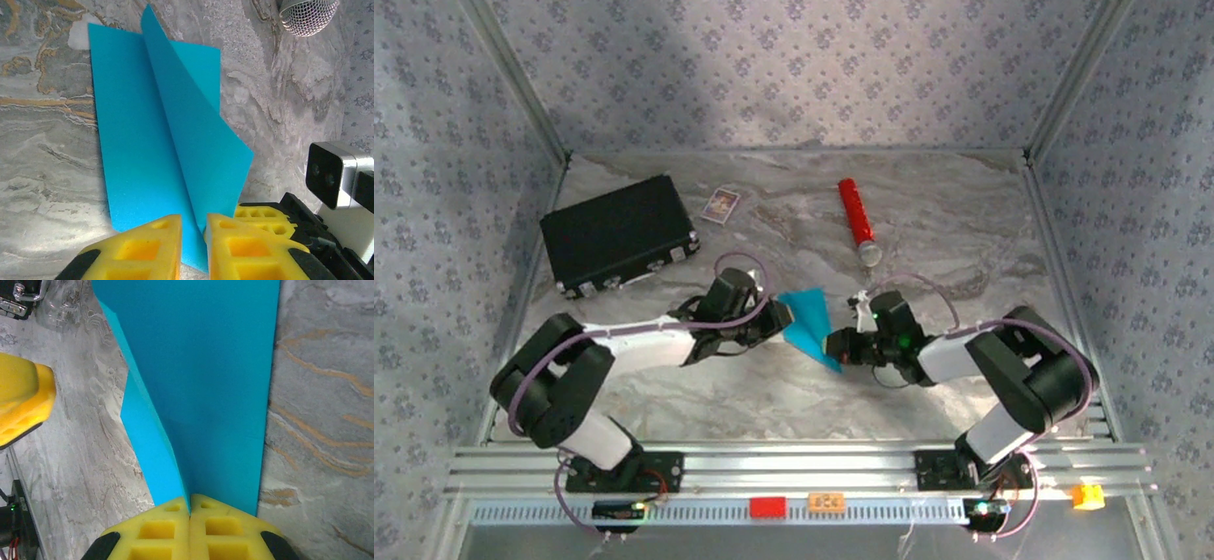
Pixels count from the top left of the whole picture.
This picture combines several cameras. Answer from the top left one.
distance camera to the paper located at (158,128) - 13.2 cm
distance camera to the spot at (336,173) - 15.7 cm
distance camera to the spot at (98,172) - 11.5 cm
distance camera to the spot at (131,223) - 13.0 cm
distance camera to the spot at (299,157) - 33.6 cm
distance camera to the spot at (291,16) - 21.8 cm
